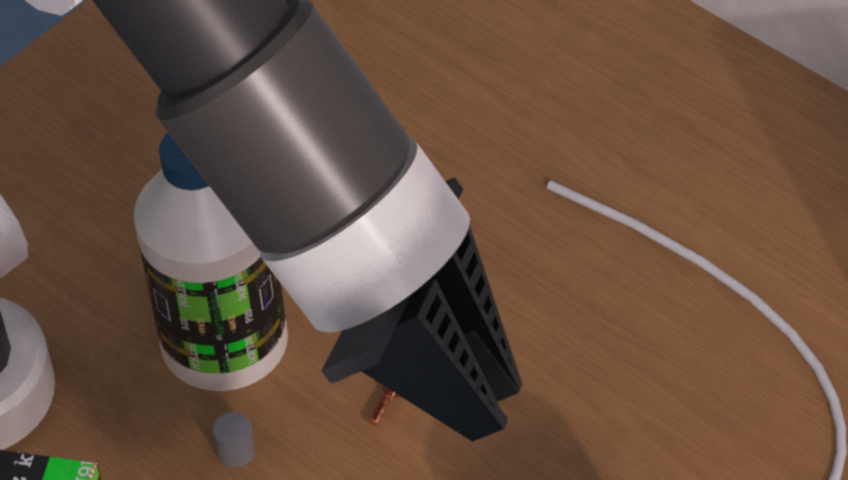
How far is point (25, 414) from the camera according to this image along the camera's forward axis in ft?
3.984

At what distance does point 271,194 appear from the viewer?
2.465 ft

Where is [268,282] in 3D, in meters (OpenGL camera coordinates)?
(-0.076, -0.021, -1.202)

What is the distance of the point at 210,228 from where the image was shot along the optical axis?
3.795 ft

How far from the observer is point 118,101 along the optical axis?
53.87 inches

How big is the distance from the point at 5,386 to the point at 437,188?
488 mm

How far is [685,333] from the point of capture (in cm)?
125.3

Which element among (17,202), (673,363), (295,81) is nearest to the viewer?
(295,81)

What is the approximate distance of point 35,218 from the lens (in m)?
1.318

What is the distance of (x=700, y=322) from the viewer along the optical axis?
1257mm

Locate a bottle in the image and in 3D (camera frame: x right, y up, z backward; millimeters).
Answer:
[206, 281], at (-103, -20, -1172)

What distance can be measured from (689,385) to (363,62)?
28.0 cm

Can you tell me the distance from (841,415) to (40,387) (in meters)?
0.394

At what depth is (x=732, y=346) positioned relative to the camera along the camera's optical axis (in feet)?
4.091

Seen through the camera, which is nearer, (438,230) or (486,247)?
(438,230)

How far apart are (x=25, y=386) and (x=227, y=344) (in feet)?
0.330

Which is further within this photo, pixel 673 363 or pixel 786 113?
pixel 786 113

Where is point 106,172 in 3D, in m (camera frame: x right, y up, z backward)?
(-0.172, 0.037, -1.336)
